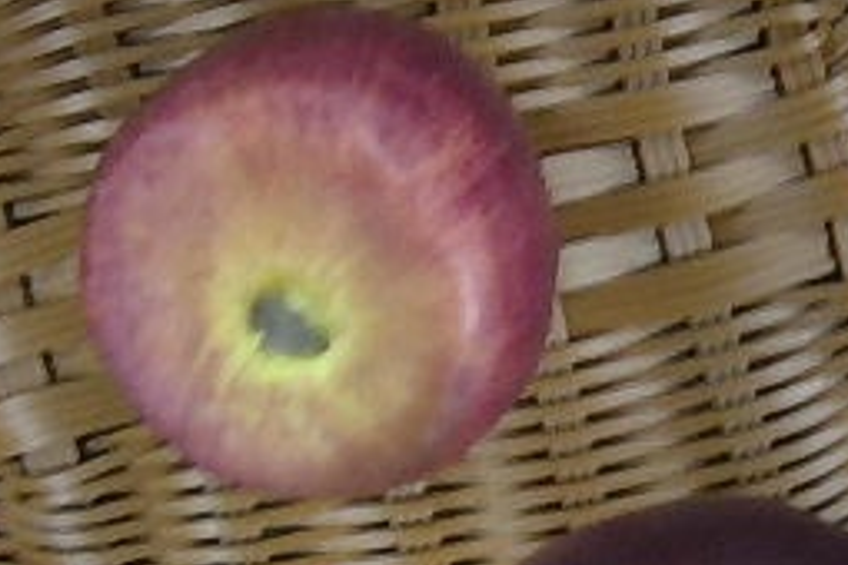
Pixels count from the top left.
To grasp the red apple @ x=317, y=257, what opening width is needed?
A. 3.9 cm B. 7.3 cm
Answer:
B.
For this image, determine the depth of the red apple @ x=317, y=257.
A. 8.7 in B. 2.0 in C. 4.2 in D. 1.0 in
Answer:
A.
